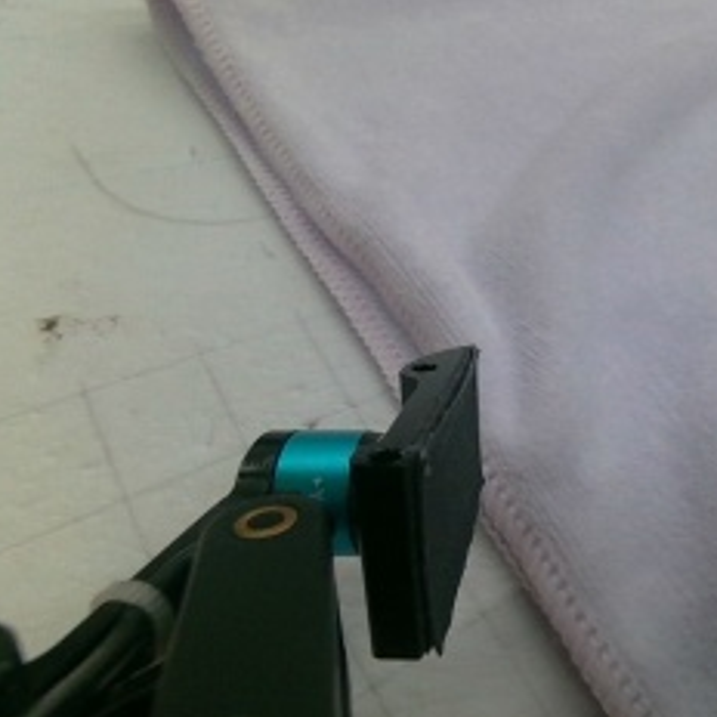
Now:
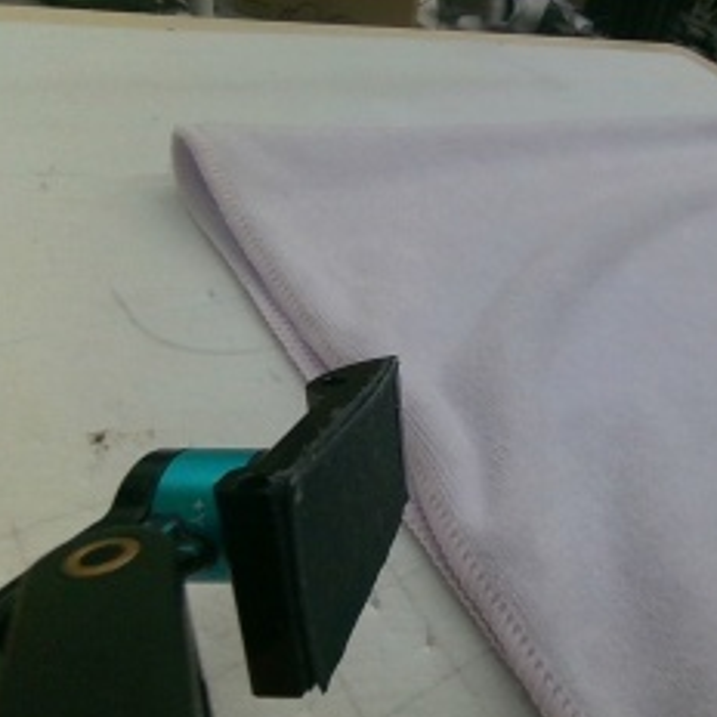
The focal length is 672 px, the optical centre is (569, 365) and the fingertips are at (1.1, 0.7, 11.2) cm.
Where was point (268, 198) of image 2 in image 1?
[257, 33]
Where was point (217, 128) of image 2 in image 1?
out of view
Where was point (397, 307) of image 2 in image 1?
[413, 167]
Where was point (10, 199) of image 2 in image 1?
out of view
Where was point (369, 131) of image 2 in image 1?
out of view
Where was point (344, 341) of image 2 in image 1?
[347, 207]
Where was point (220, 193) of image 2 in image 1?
[198, 25]
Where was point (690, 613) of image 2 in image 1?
out of view
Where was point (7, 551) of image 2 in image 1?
out of view
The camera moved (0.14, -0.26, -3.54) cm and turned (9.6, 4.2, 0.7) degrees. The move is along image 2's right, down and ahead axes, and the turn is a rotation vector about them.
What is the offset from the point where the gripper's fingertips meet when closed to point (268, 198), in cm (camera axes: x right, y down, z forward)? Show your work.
In image 1: (257, 33)
Lens distortion: small
Without the rotation = (257, 33) rotated by (-9.6, -4.2, -0.7) degrees = (215, 158)
Parallax in x = 215 − 268 = -53 px
Pixels from centre = 215 − 569 = -354 px
Depth = (focal length × move right − pixels from centre × move ahead) ÷ parallax = (672 × 0.14 − (-354) × (-3.54)) ÷ (-53) = (94.08 − 1253.16) ÷ (-53) = -1159.08 ÷ (-53) = 21.9 cm
Right of the camera = (x − centre x) × depth ÷ focal length = (268 − 569) × 21.9 ÷ 672 = -9.8 cm
Down from the camera = (y − centre y) × depth ÷ focal length = (198 − 365) × 21.9 ÷ 672 = -5.4 cm
From the fingertips = (right, down, depth) − fingertips = (-9.8, -5.4, 21.9) − (1.1, 0.7, 11.2) = (-10.9, -6.1, 10.7) cm
Between the fingers? no
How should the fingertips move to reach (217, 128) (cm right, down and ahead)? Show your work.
In image 1: out of view, so can't triangulate
Depth by eye ≈ 22.4 cm
Right of the camera = (x − centre x) × depth ÷ focal length = (217 − 569) × 22.4 ÷ 672 = -11.7 cm
Down from the camera = (y − centre y) × depth ÷ focal length = (128 − 365) × 22.4 ÷ 672 = -7.9 cm
From the fingertips = (right, down, depth) − fingertips = (-11.7, -7.9, 22.4) − (1.1, 0.7, 11.2) = (-12.8, -8.6, 11.2) cm
Between the fingers? no
